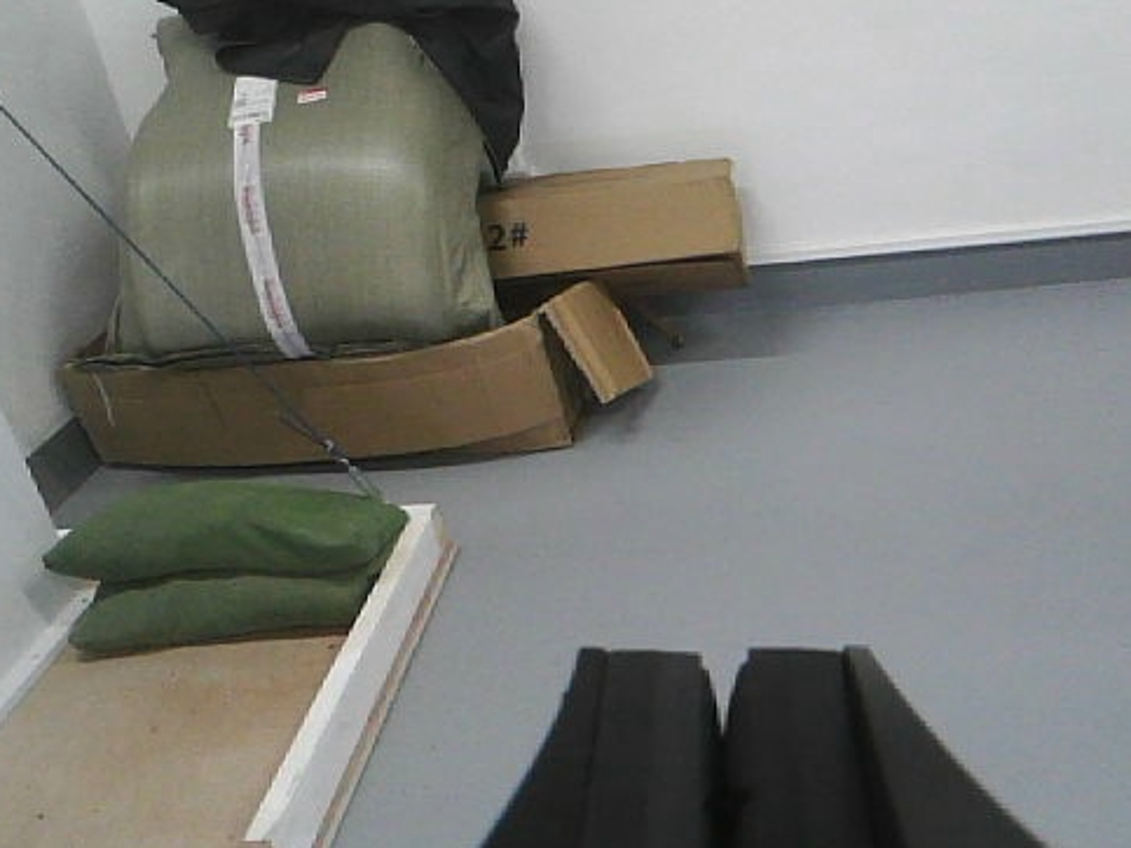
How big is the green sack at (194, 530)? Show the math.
Actual span ≈ 46.2 cm
Opposite edges: (65, 535), (405, 522)
Span in the image = √((405 − 65)² + (535 − 522)²) = 340 px
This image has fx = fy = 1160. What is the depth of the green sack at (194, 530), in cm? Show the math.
Depth = focal length × actual span ÷ span in the image = 1160 × 46.2 ÷ 340 = 157.6 cm
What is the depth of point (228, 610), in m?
1.630
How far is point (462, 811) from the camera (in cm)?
134.8
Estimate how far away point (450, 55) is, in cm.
207.3
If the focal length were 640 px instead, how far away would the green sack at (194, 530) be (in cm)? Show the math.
Depth = focal length × actual span ÷ span in the image = 640 × 46.2 ÷ 340 = 87.0 cm
